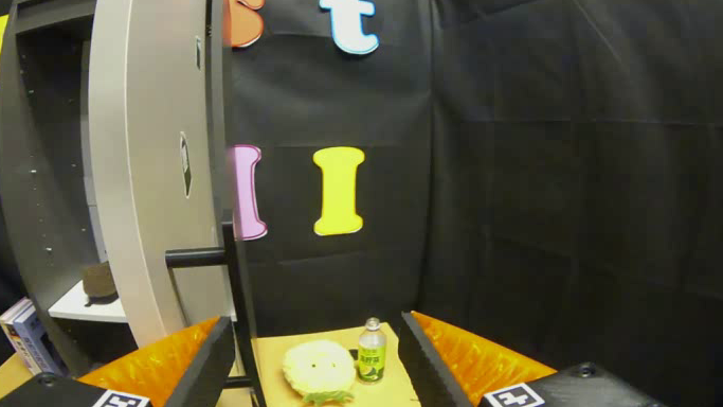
The offset in depth of pixel <246, 6> relative to pixel <584, 162> is 18.1 cm.
Behind pixel <59, 2>, at a greater camera distance, sits pixel <261, 109>, by 67.9 cm.
Relative to the camera, pixel <407, 27> sits at a depth of 104.6 cm.
The camera's distance to pixel <519, 63> comes out to 79.5 cm.
The scene depth at pixel <403, 208> is 118.4 cm.
